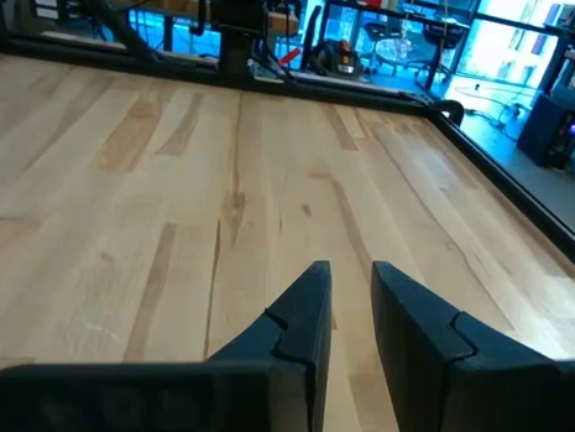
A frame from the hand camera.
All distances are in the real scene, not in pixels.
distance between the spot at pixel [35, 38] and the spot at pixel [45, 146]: 14.6 inches
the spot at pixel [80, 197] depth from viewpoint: 14.2 inches
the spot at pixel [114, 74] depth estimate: 25.8 inches
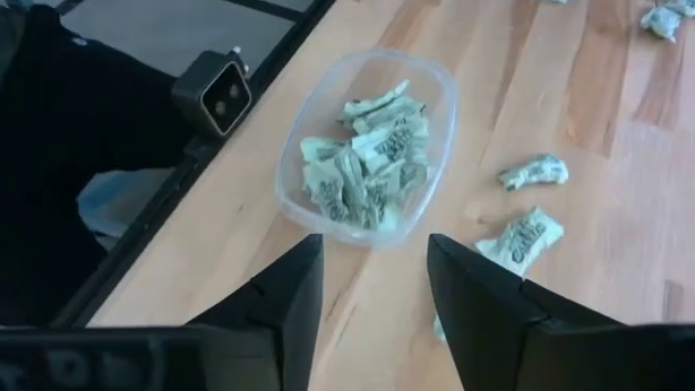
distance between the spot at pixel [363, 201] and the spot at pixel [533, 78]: 8.0 inches
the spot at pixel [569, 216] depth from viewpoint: 10.0 inches
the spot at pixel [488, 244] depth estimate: 9.4 inches
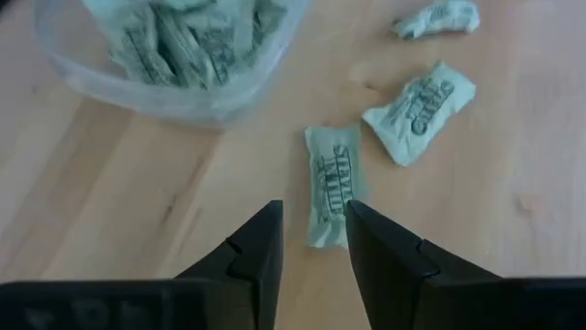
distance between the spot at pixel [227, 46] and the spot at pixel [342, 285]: 4.4 inches
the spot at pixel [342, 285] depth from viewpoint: 5.2 inches
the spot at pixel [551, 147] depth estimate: 6.1 inches
